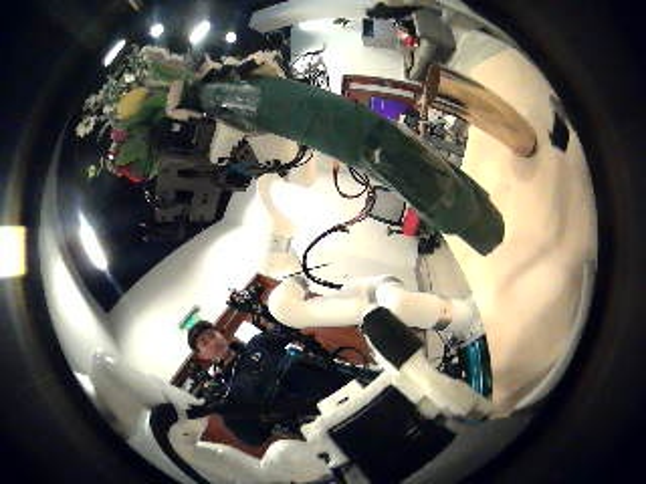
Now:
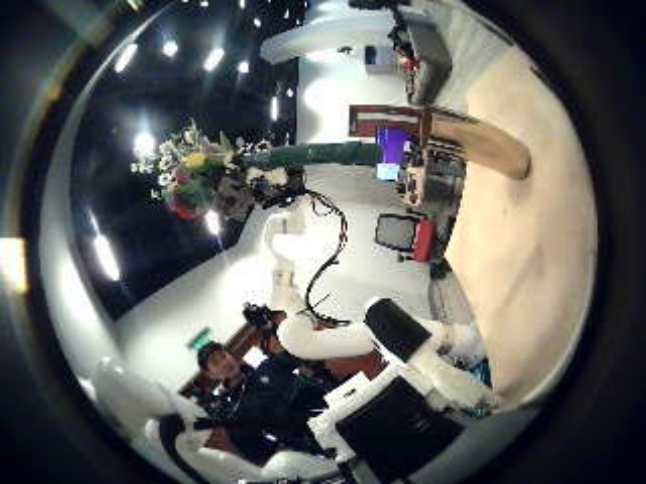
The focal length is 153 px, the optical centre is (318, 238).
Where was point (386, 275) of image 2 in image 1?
[376, 247]
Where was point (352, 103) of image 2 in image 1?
[345, 73]
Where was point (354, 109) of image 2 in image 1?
[347, 79]
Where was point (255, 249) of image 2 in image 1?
[243, 220]
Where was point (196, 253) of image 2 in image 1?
[182, 230]
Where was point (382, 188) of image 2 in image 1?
hidden
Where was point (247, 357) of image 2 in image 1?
[238, 333]
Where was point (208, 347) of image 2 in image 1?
[198, 327]
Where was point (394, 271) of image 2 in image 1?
[384, 244]
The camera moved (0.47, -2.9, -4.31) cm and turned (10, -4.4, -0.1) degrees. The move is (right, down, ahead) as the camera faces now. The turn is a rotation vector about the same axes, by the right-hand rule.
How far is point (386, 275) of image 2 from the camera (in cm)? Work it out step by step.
In image 1: (376, 247)
Lens distortion: small
With the camera's turn undone = (376, 247) rotated by (-10, 4.4, 0.1) degrees = (392, 275)
Disparity in x = 392 - 386 = 6 px, too small to triangulate
Depth ≈ 203.7 cm
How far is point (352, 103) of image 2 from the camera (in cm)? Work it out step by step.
In image 1: (345, 73)
Lens distortion: too large to triangulate
Depth ≈ 294.8 cm
